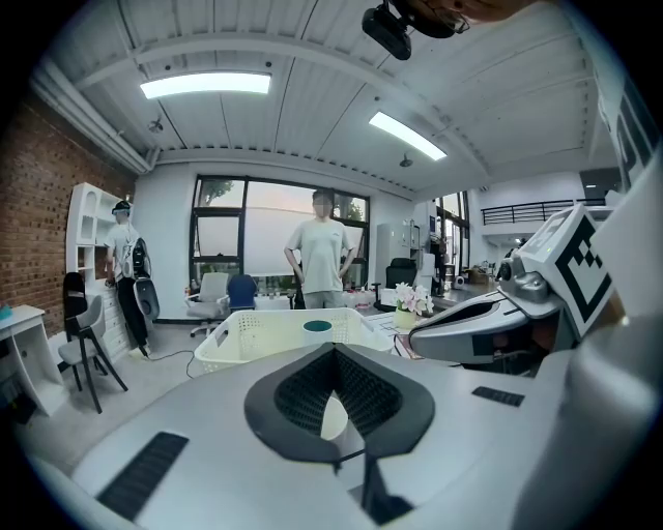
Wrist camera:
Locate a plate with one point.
no plate in this image
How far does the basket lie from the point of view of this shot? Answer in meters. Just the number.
0.42
